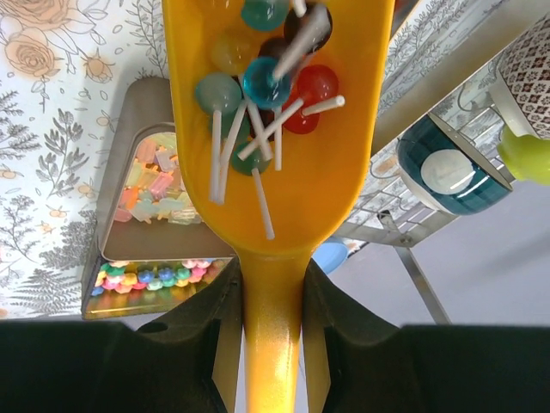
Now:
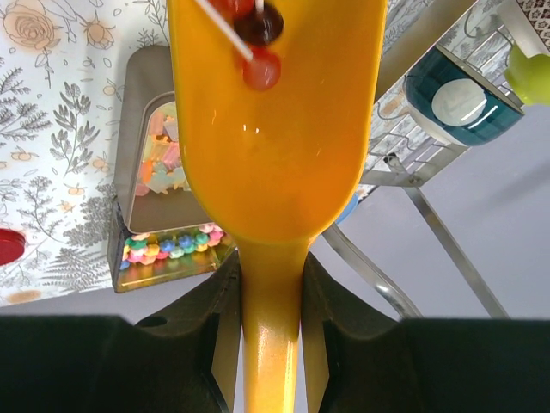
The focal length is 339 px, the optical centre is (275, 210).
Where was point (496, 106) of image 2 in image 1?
[484, 179]
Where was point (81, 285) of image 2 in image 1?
[52, 308]
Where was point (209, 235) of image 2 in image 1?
[191, 270]
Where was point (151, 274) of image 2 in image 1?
[125, 304]
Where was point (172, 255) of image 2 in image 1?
[149, 287]
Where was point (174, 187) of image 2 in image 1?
[159, 217]
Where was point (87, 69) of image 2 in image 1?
[82, 99]
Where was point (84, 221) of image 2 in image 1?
[63, 244]
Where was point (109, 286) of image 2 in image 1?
[80, 312]
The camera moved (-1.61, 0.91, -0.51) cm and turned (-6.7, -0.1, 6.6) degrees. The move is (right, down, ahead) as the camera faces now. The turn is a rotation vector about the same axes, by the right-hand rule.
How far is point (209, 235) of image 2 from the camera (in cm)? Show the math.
Same point in image 1: (191, 270)
Lens distortion: small
Corrected for the turn = (191, 270) rotated by (6.7, 0.1, -6.6) degrees = (198, 239)
Disparity in x = 198 - 209 = -11 px
Pixels from centre = 198 - 275 = -77 px
Depth = (focal length × move right - pixels from centre × move ahead) / disparity = (339 × (-1.61) - (-77) × (-0.51)) / (-11) = (-545.79 - 39.27) / (-11) = -585.06 / (-11) = 53.2 cm
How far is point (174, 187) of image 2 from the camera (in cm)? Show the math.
Same point in image 1: (159, 217)
Lens distortion: small
Corrected for the turn = (159, 217) rotated by (6.7, 0.1, -6.6) degrees = (159, 191)
Disparity in x = 159 - 174 = -15 px
Pixels from centre = 159 - 275 = -116 px
Depth = (focal length × move right - pixels from centre × move ahead) / disparity = (339 × (-1.61) - (-116) × (-0.51)) / (-15) = (-545.79 - 59.16) / (-15) = -604.95 / (-15) = 40.3 cm
